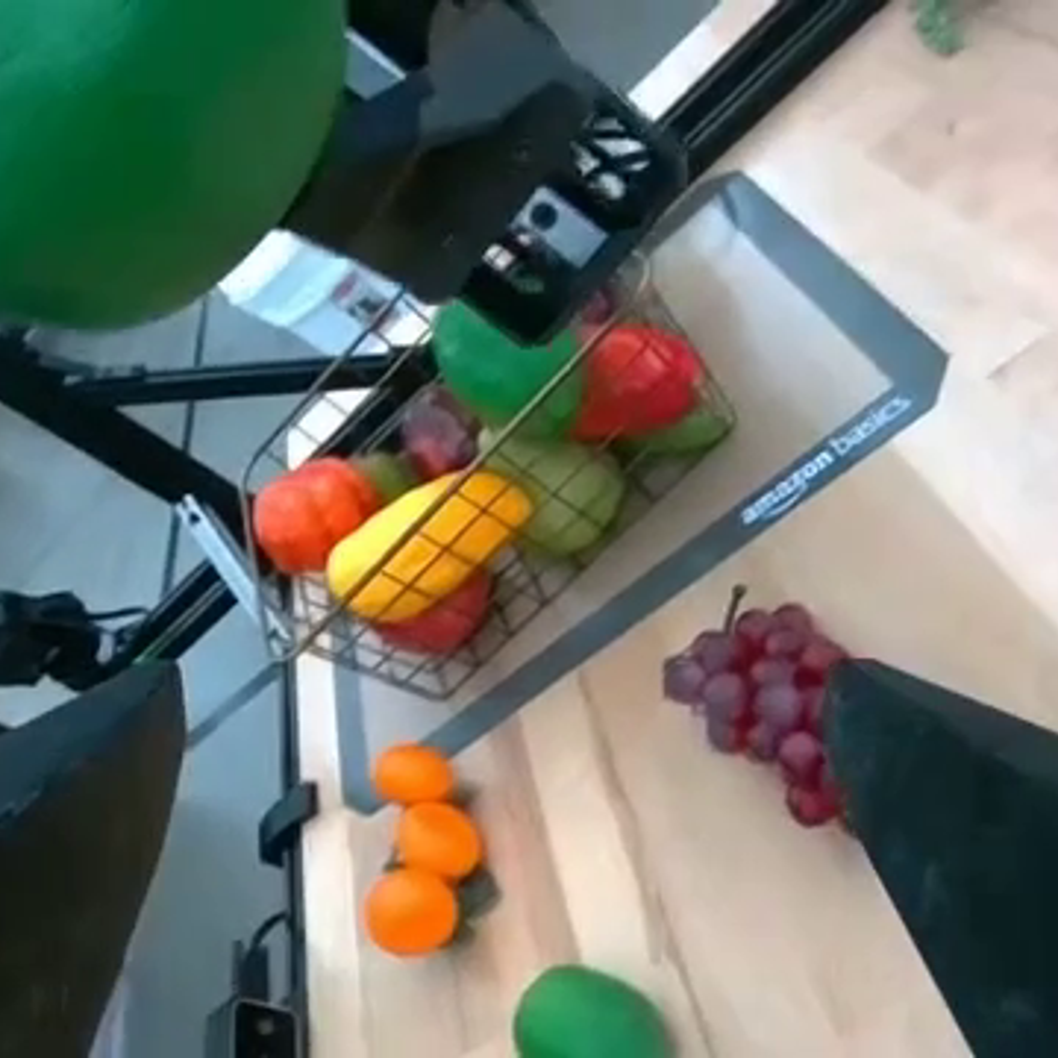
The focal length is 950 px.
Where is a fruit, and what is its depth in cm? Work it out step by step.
Location: (409, 909)
Edge pixels: (365, 912), (456, 912)
Apparent size = 456 - 365 = 91 px
Actual size ≈ 4.4 cm
Depth = focal length * actual size / apparent size = 950 * 4.4 / 91 = 45.9 cm
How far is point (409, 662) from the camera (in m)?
0.624
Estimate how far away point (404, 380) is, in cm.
74.9
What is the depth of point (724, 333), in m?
0.559
